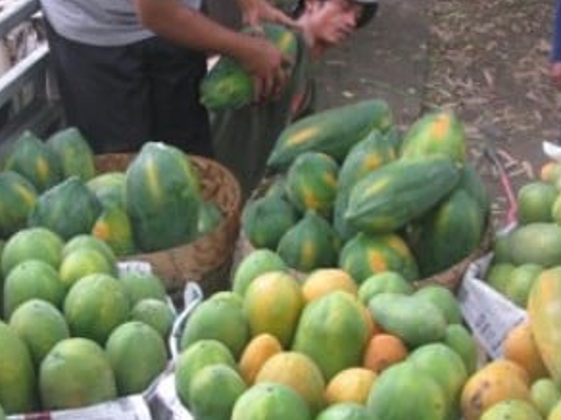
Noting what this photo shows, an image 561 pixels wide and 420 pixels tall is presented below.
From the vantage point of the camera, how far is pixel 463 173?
9.96 feet

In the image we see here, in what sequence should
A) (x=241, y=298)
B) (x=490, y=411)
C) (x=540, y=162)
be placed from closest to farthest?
(x=490, y=411) → (x=241, y=298) → (x=540, y=162)

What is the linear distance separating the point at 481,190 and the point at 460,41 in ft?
15.4

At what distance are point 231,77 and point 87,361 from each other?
134cm

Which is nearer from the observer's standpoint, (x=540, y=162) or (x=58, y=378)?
(x=58, y=378)

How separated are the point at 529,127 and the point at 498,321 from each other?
12.5ft

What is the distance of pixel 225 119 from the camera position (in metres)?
3.95

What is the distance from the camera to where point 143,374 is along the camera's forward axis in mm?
2588

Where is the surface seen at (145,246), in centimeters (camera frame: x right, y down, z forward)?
(-34, 9, 319)

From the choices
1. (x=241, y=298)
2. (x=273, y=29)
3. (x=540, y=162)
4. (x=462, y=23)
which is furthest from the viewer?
(x=462, y=23)

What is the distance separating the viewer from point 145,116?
382 cm

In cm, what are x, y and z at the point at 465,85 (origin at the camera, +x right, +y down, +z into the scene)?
(104, -70, 700)

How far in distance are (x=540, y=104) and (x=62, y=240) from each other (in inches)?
168

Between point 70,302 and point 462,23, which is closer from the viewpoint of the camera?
point 70,302

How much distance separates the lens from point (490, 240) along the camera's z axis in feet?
10.3

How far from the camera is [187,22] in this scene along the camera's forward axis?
3.36 m

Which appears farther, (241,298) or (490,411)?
(241,298)

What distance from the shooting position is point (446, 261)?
118 inches

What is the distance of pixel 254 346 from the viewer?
253cm

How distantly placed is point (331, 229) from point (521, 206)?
528 millimetres

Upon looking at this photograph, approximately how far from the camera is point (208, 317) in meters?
2.61

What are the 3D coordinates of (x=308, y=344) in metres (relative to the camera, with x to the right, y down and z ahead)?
(0.06, 0.27, 2.54)

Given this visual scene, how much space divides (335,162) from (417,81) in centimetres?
376
